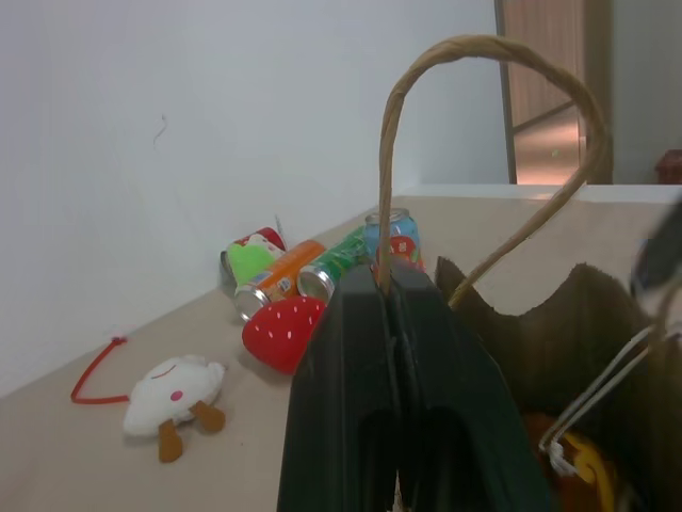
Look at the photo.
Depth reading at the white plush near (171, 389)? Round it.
The white plush near (171, 389) sits about 14 inches away.
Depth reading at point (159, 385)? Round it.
Point (159, 385) sits about 14 inches away.
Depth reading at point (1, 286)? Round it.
Point (1, 286) sits about 19 inches away.
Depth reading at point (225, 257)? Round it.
Point (225, 257) sits about 25 inches away.
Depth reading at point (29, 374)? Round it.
Point (29, 374) sits about 20 inches away.
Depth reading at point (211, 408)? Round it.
Point (211, 408) sits about 14 inches away.
